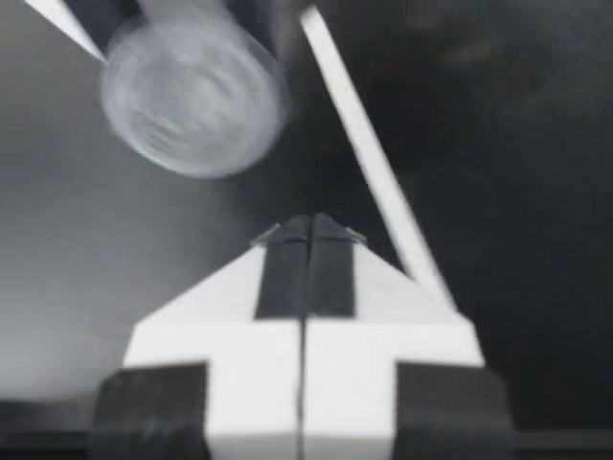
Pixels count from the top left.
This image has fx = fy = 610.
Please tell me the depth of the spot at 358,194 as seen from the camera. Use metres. around 0.245m
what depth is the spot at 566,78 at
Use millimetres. around 222mm
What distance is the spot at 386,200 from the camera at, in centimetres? around 23.8cm
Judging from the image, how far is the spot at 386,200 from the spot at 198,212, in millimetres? around 87mm
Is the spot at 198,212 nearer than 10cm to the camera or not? no
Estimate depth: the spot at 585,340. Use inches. around 8.0in
